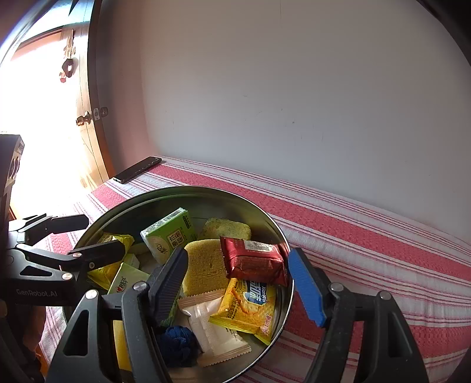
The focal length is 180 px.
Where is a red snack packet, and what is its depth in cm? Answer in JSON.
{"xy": [255, 261], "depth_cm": 15.3}
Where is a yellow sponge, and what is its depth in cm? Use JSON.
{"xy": [205, 267], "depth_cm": 17.2}
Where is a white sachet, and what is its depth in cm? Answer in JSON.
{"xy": [215, 327], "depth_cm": 13.1}
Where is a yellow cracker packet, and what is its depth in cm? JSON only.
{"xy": [247, 306], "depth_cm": 13.9}
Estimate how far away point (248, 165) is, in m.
0.44
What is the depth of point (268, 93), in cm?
32.0
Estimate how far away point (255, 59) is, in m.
0.29
